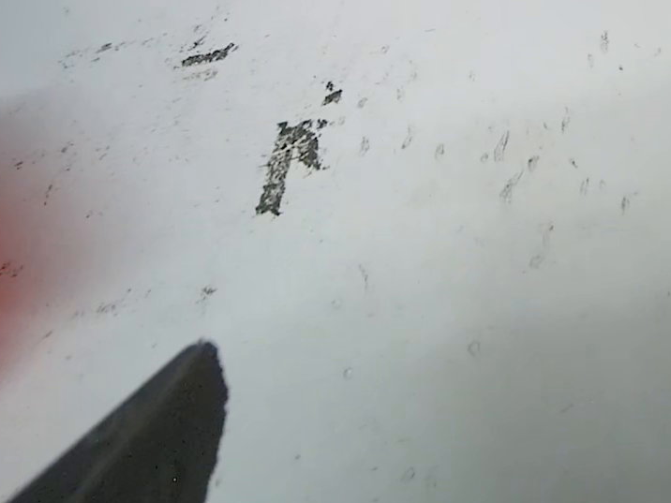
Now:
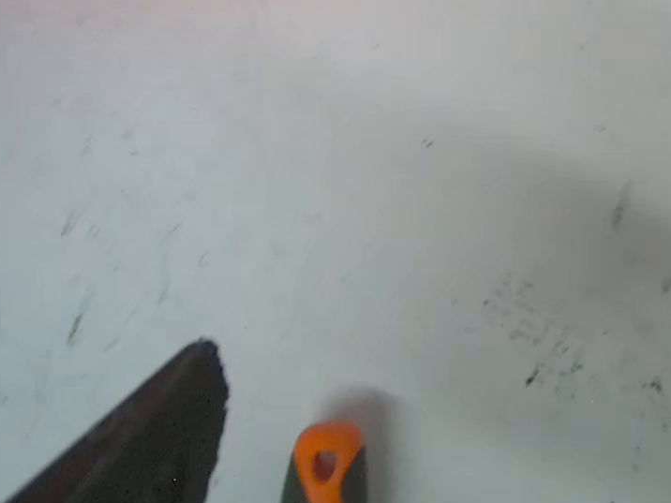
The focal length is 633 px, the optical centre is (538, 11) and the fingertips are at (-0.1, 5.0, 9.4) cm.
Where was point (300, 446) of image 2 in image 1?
out of view
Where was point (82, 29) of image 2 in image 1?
out of view
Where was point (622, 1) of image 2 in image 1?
[377, 267]
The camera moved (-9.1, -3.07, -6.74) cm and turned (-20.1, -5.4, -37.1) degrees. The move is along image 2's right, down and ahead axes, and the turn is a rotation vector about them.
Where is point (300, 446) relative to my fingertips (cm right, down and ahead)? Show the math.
Same point in image 1: out of view, so can't triangulate
Estimated depth ~ 18.4 cm
Right of the camera ~ -6.9 cm
Down from the camera ~ 11.9 cm
From the fingertips = (right, down, depth) - fingertips = (-6.9, 11.9, 18.4) - (-0.1, 5.0, 9.4) = (-6.8, 6.9, 9.0) cm
Between the fingers? no
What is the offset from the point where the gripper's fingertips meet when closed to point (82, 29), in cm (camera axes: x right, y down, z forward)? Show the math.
Same point in image 1: out of view, so can't triangulate
Estimated depth ~ 23.6 cm
Right of the camera = (x - centre x) * depth / focal length = (82 - 538) * 23.6 / 633 = -17.0 cm
Down from the camera = (y - centre y) * depth / focal length = (29 - 11) * 23.6 / 633 = 0.7 cm
From the fingertips = (right, down, depth) - fingertips = (-17.0, 0.7, 23.6) - (-0.1, 5.0, 9.4) = (-16.9, -4.3, 14.2) cm
Between the fingers? no
